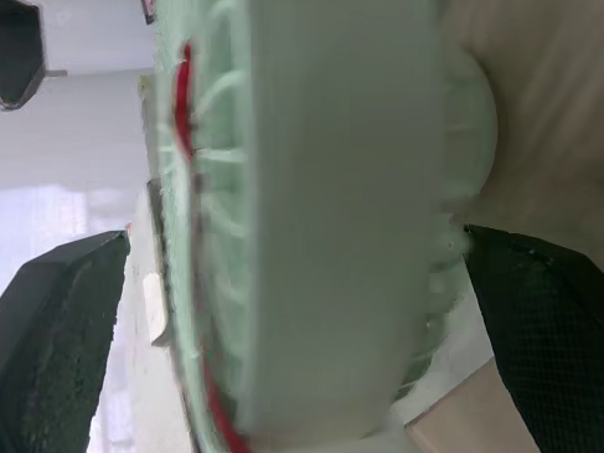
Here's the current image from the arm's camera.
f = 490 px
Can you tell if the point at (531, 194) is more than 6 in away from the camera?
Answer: no
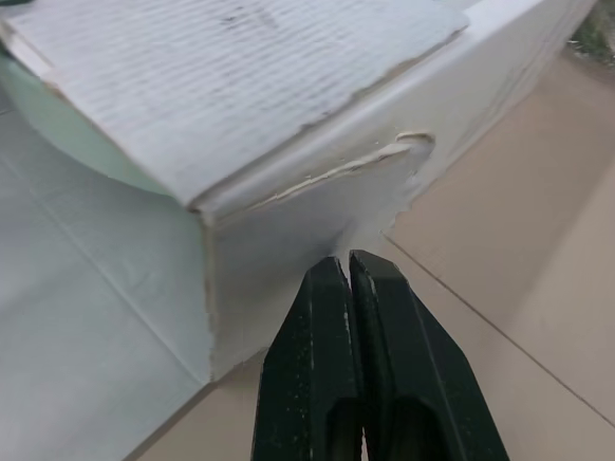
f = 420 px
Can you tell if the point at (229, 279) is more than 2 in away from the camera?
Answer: yes
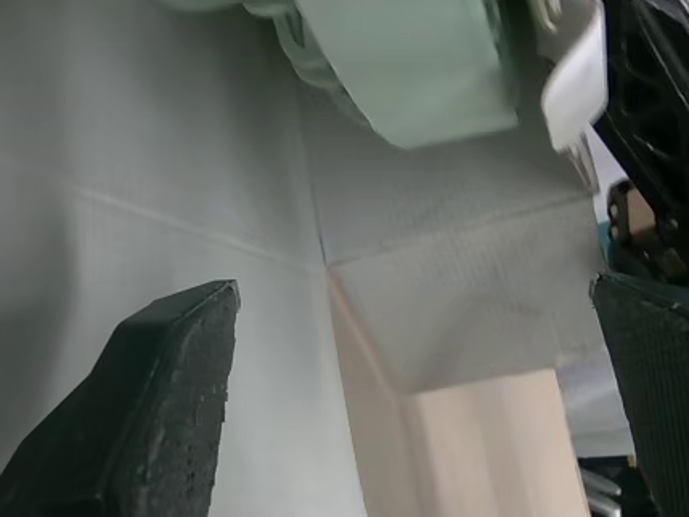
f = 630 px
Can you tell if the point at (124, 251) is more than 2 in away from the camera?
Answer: yes
